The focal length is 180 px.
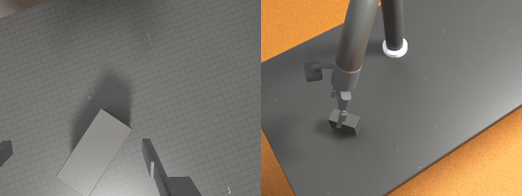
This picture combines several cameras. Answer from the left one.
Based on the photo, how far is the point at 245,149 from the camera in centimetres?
26.7

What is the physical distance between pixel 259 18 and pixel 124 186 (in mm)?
316

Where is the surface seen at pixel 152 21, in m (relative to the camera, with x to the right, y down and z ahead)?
(0.032, -0.116, 0.277)

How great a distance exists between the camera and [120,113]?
262mm

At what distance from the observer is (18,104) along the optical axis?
0.255 m

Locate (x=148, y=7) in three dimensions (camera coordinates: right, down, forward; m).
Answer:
(0.027, -0.139, 0.279)

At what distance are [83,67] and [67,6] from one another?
0.101 meters

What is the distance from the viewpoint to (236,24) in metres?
0.283

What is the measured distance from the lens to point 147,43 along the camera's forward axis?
27.4 cm

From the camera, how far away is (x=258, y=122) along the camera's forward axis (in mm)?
271

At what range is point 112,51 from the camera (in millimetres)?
270

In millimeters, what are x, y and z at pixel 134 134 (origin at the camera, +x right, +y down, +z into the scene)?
(5, 52, 261)

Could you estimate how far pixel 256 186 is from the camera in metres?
0.263

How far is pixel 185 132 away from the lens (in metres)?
0.265
